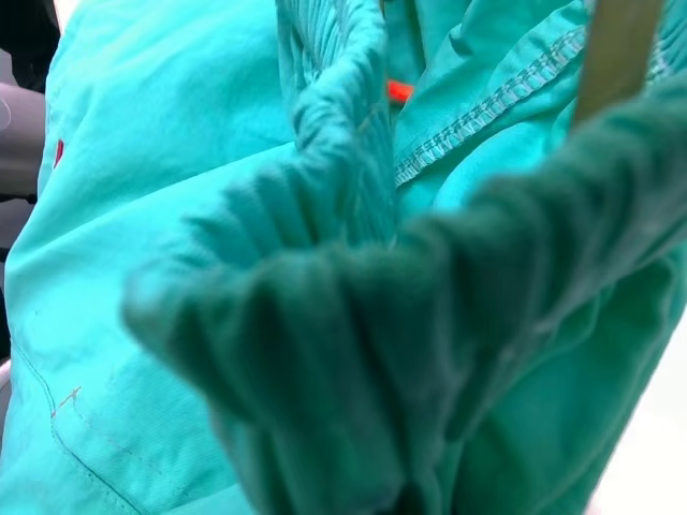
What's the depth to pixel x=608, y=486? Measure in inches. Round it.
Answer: Roughly 5 inches from the viewpoint.
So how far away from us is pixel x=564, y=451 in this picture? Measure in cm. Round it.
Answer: Roughly 10 centimeters from the viewpoint.
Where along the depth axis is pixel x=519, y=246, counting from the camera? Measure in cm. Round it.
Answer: Around 8 centimeters.
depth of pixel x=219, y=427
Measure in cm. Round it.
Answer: 8 centimeters, roughly.
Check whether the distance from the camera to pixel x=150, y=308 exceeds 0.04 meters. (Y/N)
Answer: Y
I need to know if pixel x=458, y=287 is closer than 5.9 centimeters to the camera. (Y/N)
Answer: N
